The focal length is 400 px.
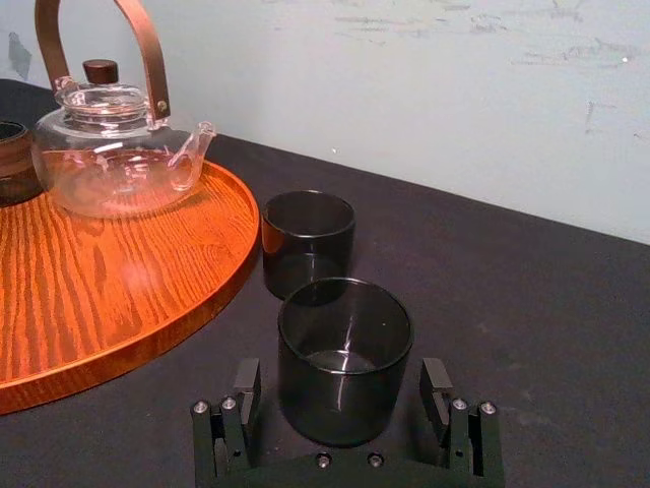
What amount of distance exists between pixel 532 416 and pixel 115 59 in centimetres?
70.4

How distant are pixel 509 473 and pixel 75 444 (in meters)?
0.211

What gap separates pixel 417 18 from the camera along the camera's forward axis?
39.7cm

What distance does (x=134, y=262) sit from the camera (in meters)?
0.310

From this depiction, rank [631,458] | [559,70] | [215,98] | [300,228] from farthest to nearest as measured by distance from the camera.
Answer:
[215,98] > [559,70] > [300,228] > [631,458]

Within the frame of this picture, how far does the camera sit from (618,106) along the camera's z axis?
0.360m

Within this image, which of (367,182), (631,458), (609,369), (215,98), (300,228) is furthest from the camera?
(215,98)

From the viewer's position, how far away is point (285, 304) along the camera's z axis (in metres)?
0.202

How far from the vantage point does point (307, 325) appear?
0.744ft

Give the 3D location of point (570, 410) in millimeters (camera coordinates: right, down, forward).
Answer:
(138, 91, 225)

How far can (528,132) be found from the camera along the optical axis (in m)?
0.401

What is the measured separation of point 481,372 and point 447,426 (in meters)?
0.109

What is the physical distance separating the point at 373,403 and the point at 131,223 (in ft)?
0.905

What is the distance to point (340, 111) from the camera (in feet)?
1.578

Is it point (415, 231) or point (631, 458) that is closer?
point (631, 458)

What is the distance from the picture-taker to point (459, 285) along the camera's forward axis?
31.6 cm

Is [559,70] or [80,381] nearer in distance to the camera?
[80,381]

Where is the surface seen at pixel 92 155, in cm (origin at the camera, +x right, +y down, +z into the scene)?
(-19.1, -7.8, 32.4)

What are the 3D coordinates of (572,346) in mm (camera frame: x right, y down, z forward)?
(166, 65, 268)

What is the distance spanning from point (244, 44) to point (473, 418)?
49.9cm

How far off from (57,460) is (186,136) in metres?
0.265

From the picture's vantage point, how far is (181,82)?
22.55 inches

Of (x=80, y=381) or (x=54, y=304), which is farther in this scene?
(x=54, y=304)
